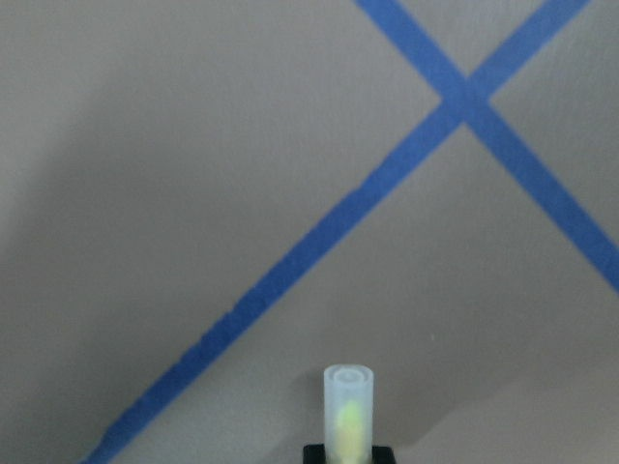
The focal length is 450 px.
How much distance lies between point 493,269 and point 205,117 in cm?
11.6

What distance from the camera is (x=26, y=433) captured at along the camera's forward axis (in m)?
0.180

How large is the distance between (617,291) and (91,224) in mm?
192

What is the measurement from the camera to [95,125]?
0.528 ft

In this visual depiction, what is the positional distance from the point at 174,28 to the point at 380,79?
73 millimetres

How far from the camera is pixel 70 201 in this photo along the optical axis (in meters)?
0.166

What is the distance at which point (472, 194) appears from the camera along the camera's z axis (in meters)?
0.156

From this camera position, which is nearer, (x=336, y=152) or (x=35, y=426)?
(x=336, y=152)

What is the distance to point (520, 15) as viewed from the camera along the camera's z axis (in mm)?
146

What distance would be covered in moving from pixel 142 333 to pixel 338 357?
75 mm

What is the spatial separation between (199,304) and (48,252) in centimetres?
6.1

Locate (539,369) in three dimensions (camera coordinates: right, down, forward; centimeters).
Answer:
(8.4, 5.1, 16.3)

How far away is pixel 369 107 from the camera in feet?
0.504

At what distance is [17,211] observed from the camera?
16.7 cm

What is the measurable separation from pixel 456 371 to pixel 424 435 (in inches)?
1.11

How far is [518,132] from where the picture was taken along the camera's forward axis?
0.497 ft

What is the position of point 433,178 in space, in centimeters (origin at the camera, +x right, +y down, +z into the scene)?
(4.3, -1.8, 15.6)

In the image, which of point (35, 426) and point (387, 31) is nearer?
point (387, 31)

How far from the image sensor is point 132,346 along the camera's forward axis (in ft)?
0.564

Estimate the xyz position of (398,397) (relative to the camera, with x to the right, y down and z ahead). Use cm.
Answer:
(3.4, 6.3, 16.8)
